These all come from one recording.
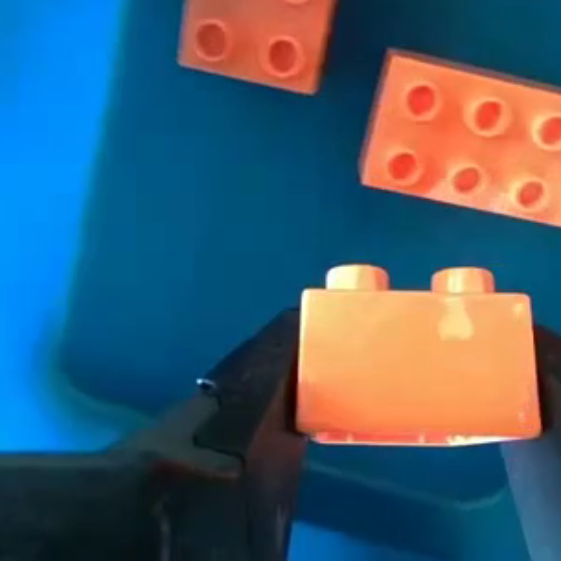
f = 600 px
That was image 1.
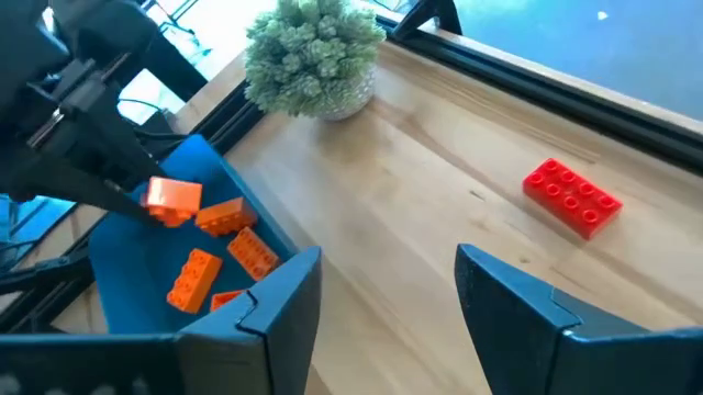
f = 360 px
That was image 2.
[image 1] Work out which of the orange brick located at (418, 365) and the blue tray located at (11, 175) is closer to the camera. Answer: orange brick
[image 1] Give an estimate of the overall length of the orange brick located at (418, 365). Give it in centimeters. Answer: 3.3
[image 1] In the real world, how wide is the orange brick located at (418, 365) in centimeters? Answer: 2.1
